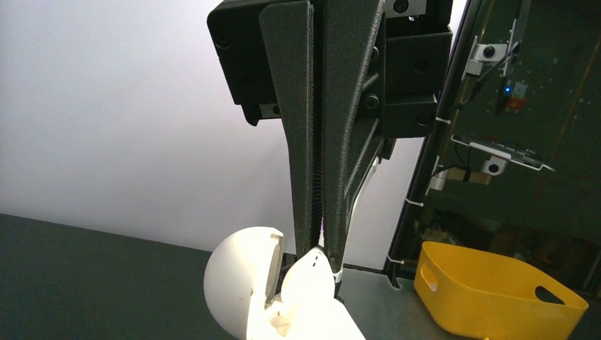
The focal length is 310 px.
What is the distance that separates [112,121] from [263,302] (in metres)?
0.745

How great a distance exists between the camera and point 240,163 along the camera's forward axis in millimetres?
716

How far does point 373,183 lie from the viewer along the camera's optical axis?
0.754 meters

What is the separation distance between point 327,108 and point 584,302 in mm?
833

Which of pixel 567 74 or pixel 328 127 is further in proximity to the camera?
pixel 567 74

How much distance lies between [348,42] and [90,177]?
78.6 centimetres

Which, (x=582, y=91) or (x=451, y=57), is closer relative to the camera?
(x=451, y=57)

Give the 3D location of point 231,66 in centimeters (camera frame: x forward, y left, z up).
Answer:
(13.9, 3.2, 4.8)

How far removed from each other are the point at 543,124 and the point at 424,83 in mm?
3098

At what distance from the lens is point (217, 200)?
0.731 meters

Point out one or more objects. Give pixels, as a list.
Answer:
- yellow bin (496, 294)

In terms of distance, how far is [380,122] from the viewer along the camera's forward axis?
136 mm

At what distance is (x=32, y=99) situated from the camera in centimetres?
66.1

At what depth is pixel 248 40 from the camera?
130 millimetres

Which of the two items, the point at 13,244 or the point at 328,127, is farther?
the point at 13,244

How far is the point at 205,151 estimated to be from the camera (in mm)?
704

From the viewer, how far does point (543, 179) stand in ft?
8.728

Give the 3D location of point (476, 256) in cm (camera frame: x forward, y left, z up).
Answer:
(77.4, -43.9, -21.3)
